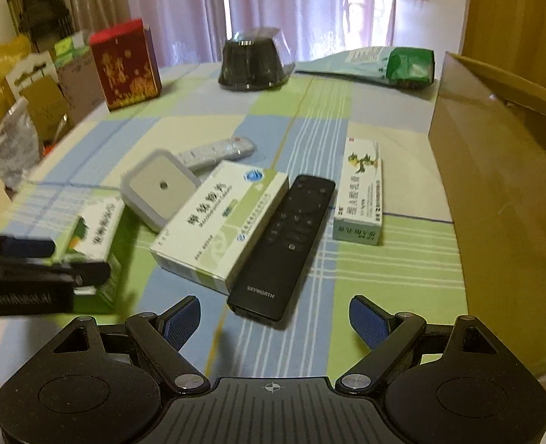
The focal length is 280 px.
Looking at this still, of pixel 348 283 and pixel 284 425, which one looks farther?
pixel 348 283

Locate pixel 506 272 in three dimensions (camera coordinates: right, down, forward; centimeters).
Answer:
(14.3, 2.9, 12.9)

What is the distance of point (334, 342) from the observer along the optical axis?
173mm

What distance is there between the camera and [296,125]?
0.361 meters

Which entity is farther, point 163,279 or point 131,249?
point 131,249

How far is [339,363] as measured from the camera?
0.163 metres

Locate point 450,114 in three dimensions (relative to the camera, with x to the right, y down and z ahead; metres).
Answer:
(0.189, -0.117, 0.246)

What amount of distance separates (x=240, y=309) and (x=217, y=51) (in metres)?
1.489

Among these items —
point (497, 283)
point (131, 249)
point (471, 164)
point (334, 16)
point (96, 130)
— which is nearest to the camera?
point (497, 283)

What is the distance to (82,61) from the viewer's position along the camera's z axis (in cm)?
86.1

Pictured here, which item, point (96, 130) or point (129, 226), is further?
point (96, 130)

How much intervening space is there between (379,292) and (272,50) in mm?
423

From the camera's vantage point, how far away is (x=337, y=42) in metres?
1.159

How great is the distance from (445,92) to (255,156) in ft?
0.776

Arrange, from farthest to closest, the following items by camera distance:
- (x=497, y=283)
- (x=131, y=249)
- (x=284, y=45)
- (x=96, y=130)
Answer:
(x=284, y=45)
(x=96, y=130)
(x=131, y=249)
(x=497, y=283)

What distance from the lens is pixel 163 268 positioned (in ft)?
0.722

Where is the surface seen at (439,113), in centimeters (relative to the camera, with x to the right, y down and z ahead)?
(20.0, -13.2, 28.5)

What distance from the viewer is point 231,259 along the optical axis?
0.195 m

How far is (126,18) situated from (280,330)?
1.793m

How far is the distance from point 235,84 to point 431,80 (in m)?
0.348

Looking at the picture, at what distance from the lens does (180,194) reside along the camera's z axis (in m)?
0.243

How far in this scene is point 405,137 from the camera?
33.6 centimetres

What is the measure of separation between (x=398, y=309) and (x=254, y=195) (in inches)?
5.73
